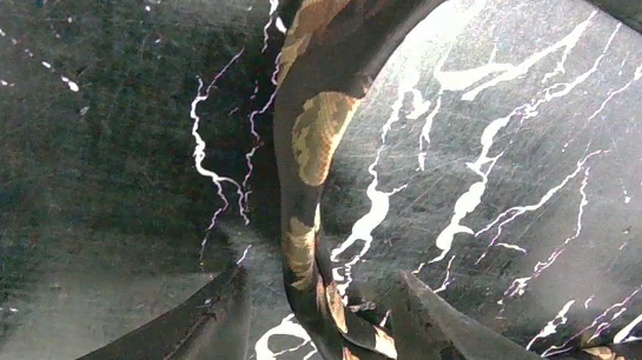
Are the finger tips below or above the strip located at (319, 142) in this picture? below
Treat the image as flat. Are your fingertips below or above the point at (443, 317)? above
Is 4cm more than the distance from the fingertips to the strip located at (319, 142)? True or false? false
